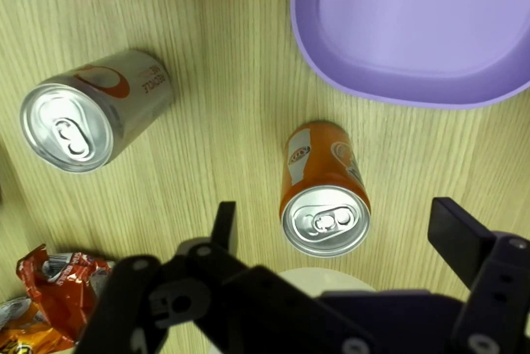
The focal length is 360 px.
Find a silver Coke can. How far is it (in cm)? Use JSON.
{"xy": [96, 111], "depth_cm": 19.5}
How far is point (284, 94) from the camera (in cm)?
28.9
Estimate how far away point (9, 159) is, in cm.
34.0
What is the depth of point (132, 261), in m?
0.11
